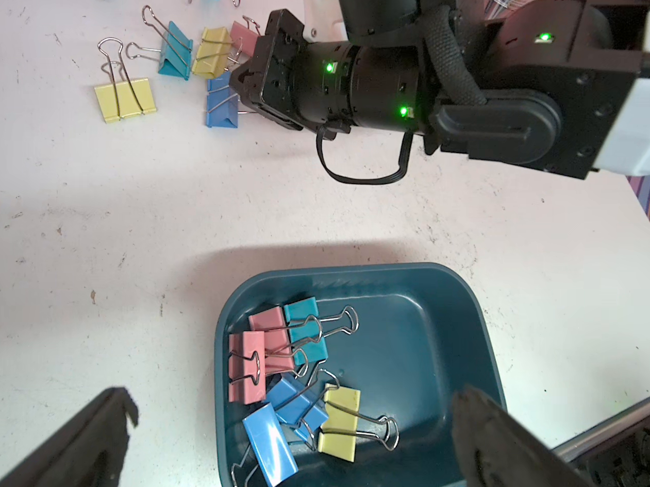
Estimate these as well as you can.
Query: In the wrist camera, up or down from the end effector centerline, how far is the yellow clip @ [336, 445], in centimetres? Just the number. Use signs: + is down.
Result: 20.4
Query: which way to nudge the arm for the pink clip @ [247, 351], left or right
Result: left
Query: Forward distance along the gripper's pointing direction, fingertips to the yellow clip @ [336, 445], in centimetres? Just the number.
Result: 11.4
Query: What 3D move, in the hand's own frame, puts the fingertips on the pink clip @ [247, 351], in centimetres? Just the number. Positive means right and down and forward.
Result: (-3.2, 13.0, 13.9)
